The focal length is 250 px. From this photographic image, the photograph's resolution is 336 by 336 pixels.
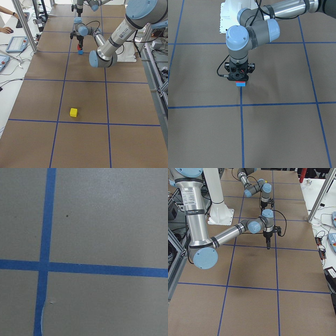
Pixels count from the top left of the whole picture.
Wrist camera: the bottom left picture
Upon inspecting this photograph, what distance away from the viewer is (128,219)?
0.282 metres

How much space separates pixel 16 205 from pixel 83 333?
15.6 centimetres

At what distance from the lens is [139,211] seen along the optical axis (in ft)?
0.929

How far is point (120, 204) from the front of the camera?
284mm

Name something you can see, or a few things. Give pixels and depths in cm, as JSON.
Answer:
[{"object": "tape crossing", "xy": [43, 264], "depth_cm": 27.2}]

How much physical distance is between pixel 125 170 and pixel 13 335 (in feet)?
0.721

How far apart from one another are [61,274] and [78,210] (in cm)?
7.4

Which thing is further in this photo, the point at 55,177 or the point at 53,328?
the point at 55,177

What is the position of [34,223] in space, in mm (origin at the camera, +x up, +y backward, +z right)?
(31, -277, -54)

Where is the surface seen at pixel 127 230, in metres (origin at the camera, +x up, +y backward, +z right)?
(0.024, -0.280, 0.049)

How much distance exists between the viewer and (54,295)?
0.268 m

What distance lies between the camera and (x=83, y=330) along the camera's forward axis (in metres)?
0.264

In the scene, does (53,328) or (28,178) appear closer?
(53,328)

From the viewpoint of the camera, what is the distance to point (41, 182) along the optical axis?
0.930 feet

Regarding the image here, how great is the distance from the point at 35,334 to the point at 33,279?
5.7 cm

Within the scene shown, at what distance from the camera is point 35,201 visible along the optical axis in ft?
0.920

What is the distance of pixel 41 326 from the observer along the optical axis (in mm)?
263
